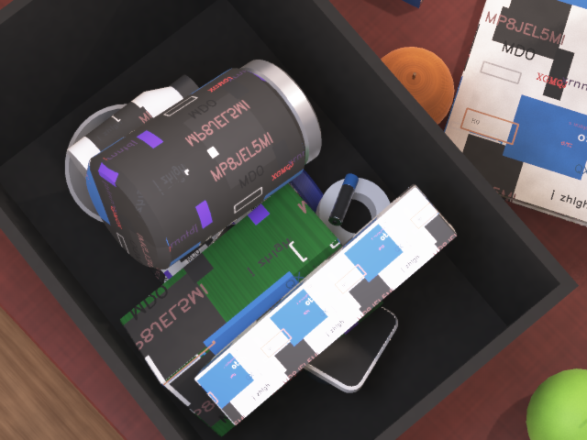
Report the point-to-point distance between the jar near (204, 162) and the battery near (343, 200). Tell me briefly. Roughly 174 mm in a straight line.
Range to the battery near (343, 200)? Tell me briefly. Close to 929 mm.
What's the camera depth reading for the spot at (311, 393)? Answer in a sentence. The camera is 992 mm from the spot at (311, 393).
distance camera the jar near (204, 162)
Tell me briefly. 783 mm from the camera.
Determine whether the box near (325, 303) is located at a distance greater than 2000 mm from the camera. (yes/no) no
Compared with the spot at (393, 212), is the spot at (107, 104) closer to the camera? (yes/no) no
distance from camera to the spot at (170, 14)? Tell me briefly. 1016 mm or so.
